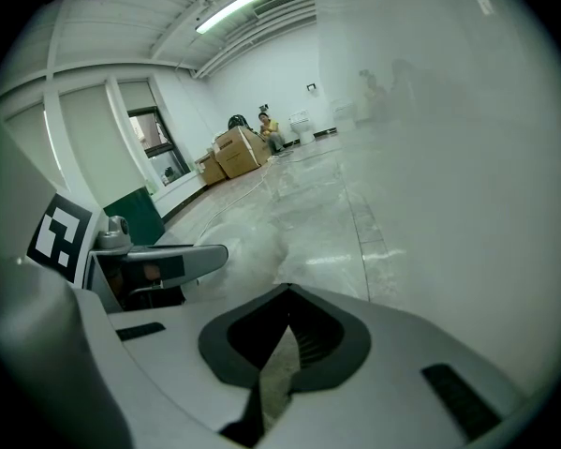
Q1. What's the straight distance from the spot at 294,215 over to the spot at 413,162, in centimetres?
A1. It's about 45 centimetres.

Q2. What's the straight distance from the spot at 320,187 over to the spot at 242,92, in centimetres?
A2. It's about 341 centimetres.

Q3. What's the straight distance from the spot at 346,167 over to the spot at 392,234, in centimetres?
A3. It's about 62 centimetres.

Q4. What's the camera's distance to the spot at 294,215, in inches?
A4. Roughly 22 inches from the viewpoint.

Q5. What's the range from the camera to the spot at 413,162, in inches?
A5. The spot at 413,162 sits about 5 inches away.

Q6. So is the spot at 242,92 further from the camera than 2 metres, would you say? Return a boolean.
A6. true

